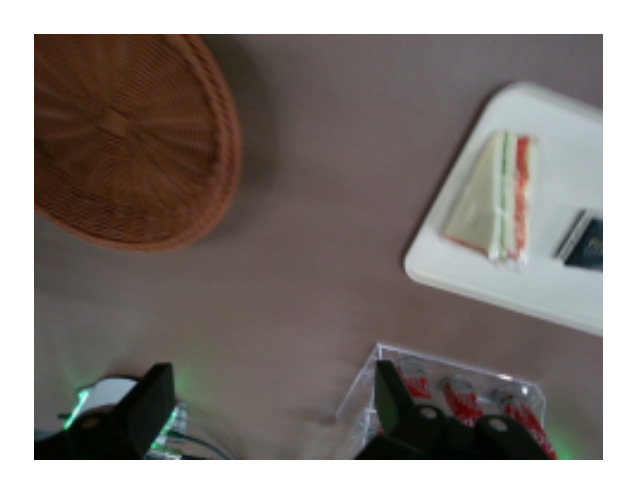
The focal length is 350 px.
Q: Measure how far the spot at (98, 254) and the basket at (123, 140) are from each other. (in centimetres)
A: 19.4 cm
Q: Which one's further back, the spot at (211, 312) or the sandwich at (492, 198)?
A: the spot at (211, 312)
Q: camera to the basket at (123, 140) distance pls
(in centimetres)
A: 39.9 cm
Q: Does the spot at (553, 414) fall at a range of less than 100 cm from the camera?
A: yes
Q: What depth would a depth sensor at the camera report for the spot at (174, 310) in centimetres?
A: 55.4 cm
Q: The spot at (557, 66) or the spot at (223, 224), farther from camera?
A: the spot at (223, 224)
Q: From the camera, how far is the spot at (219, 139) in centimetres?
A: 34.7 cm
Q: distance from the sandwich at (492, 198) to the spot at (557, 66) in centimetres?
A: 14.2 cm
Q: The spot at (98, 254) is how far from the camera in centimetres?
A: 50.2 cm
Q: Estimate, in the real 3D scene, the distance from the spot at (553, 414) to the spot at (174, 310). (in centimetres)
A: 71.1 cm
